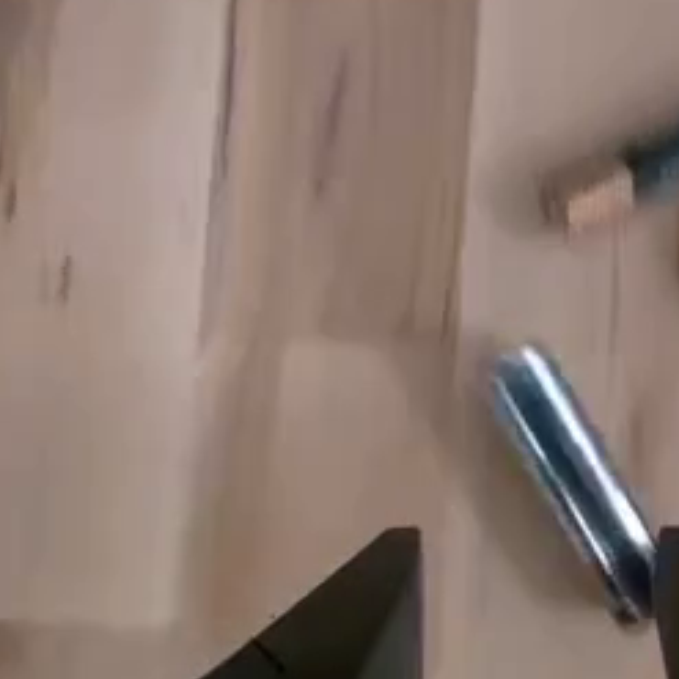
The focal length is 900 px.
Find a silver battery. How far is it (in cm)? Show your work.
Pixel: (567, 482)
Edge pixels: (549, 499), (608, 465)
Size in the image = sqrt((608 - 549)**2 + (499 - 465)**2) = 68 px
Real size ~ 1.2 cm
Distance = focal length * real size / size in the image = 900 * 1.2 / 68 = 15.9 cm
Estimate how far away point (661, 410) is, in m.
0.159
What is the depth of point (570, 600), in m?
0.155
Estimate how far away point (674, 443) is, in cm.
15.9
